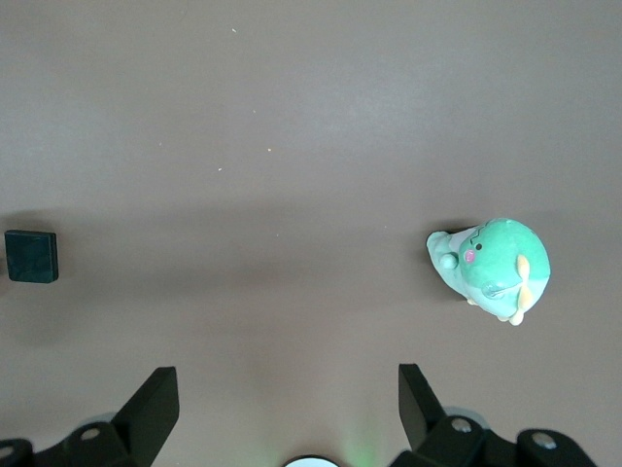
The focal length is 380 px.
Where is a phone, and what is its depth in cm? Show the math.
Position in the image: (30, 255)
Endpoints: (6, 256), (57, 256)
Size in pixels = 57 − 6 = 51 px
Physical size ≈ 7.7 cm
Depth = focal length × physical size ÷ size in pixels = 380 × 7.7 ÷ 51 = 57.4 cm
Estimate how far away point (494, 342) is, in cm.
64.9
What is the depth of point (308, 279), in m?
0.625
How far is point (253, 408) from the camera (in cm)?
67.9
